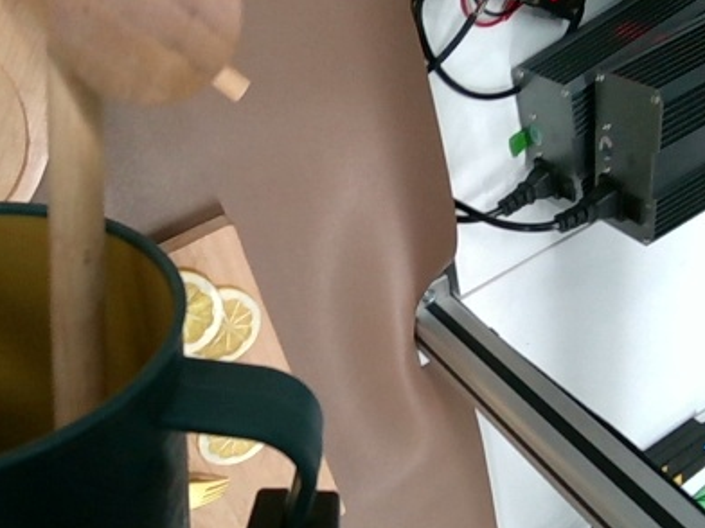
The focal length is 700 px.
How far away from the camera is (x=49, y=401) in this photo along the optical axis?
0.17m

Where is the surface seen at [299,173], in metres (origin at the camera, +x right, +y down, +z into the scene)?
(-0.034, -0.058, 0.450)

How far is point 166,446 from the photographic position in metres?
0.12

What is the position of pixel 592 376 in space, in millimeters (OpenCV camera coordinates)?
(266, 125, 771)

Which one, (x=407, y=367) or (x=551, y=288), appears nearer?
(x=407, y=367)

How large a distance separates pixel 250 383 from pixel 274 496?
0.04m

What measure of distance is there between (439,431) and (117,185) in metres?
0.40

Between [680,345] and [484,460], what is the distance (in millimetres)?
296

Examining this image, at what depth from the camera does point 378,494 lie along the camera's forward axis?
2.179ft

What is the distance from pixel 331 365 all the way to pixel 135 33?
452 millimetres

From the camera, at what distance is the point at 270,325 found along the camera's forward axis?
478 millimetres

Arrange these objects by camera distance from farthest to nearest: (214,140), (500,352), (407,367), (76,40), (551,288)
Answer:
(551,288) → (407,367) → (500,352) → (214,140) → (76,40)

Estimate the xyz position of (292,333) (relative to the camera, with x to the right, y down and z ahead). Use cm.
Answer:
(-4.3, 5.0, 50.0)

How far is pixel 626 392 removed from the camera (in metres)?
0.83

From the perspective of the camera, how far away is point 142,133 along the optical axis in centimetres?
39.1

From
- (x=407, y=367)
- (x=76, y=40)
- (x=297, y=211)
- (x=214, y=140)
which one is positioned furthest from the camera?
(x=407, y=367)

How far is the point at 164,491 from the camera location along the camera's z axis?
126 mm

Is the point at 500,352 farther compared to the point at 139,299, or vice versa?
the point at 500,352

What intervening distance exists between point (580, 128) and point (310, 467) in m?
0.42

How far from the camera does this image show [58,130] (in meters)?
0.11

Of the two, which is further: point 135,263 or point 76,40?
point 135,263

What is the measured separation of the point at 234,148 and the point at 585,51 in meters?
0.25

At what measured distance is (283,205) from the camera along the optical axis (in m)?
0.45
